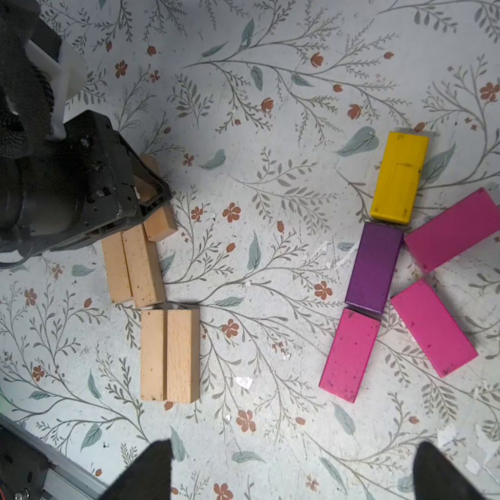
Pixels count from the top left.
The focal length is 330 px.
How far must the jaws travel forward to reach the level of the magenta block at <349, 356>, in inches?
5.1 in
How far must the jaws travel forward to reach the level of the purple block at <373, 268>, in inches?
6.2 in
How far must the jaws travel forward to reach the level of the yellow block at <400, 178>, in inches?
7.1 in
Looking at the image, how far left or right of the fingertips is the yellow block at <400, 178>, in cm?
Right 7.5 cm
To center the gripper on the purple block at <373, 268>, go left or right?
Right
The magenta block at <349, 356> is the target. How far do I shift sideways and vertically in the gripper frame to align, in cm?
Right 3.9 cm / down 7.2 cm
